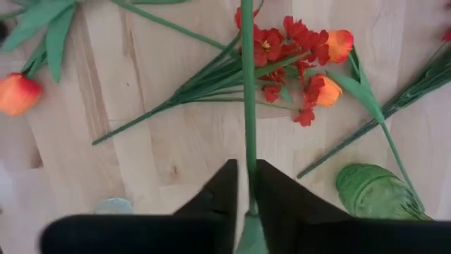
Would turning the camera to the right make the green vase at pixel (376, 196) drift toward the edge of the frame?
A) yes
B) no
B
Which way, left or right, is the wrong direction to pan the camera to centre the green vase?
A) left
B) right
A
